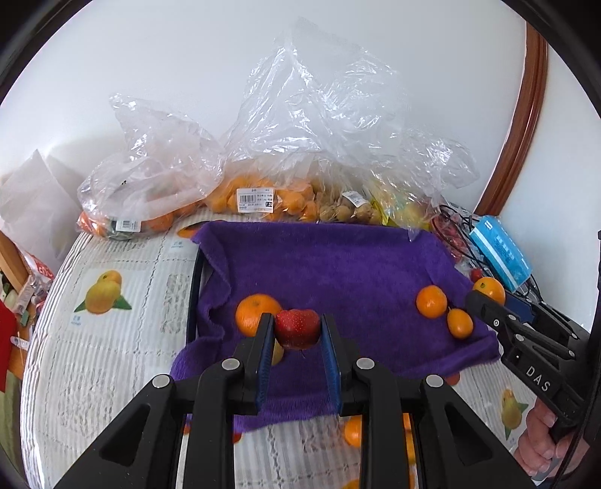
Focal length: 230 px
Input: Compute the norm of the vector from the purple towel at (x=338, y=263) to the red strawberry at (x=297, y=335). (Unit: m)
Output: approx 0.196m
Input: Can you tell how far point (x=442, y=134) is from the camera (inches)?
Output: It's about 15.0in away.
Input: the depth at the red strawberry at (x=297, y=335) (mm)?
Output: Maybe 106mm.
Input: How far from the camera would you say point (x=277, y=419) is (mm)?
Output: Estimated at 140mm.
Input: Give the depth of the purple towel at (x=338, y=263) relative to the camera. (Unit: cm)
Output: 29.2cm or so.
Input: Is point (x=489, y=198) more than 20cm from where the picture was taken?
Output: Yes
